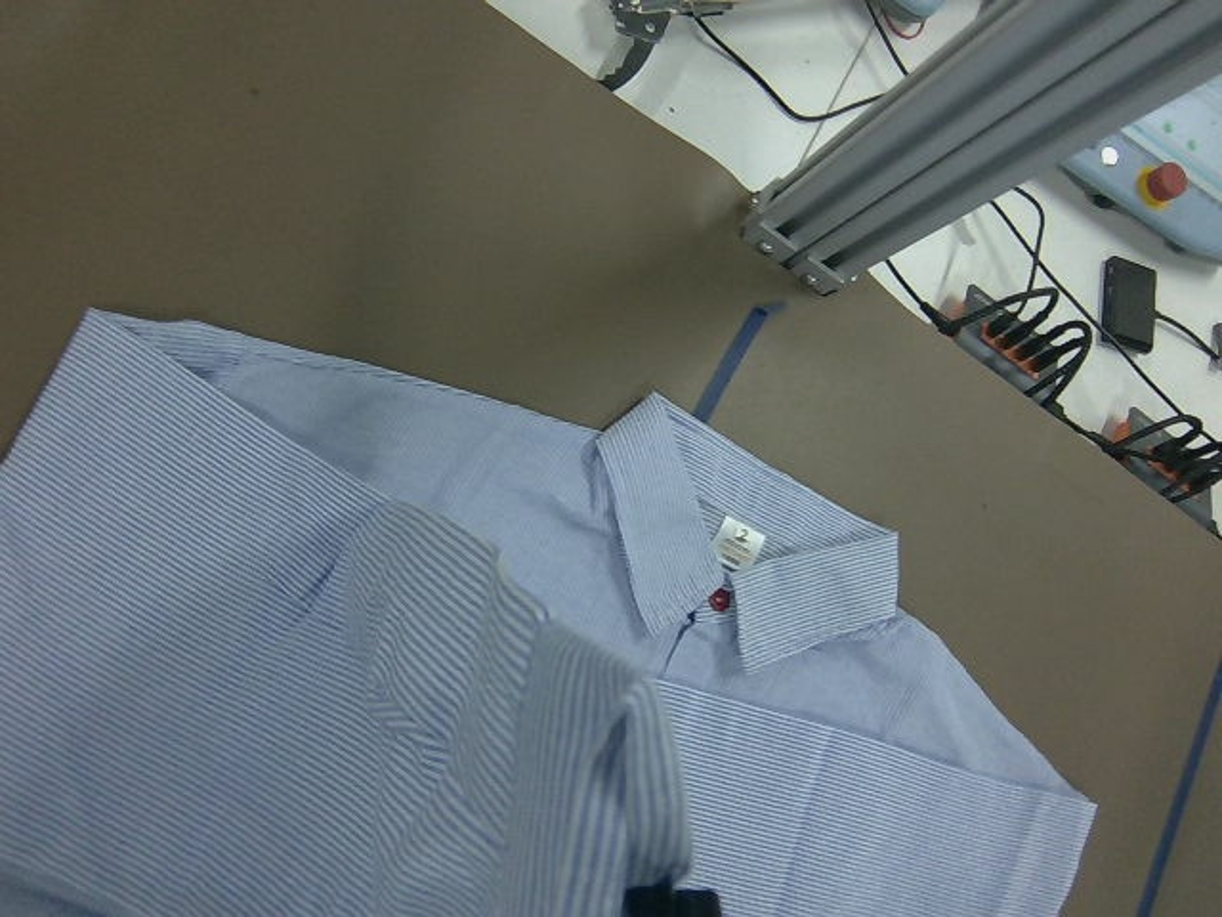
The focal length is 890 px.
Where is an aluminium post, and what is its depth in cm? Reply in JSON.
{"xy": [953, 132], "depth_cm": 37.1}
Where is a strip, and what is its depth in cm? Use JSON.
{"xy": [734, 362], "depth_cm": 49.4}
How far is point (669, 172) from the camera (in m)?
0.495
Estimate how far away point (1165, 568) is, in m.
0.580
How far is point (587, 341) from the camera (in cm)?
46.7
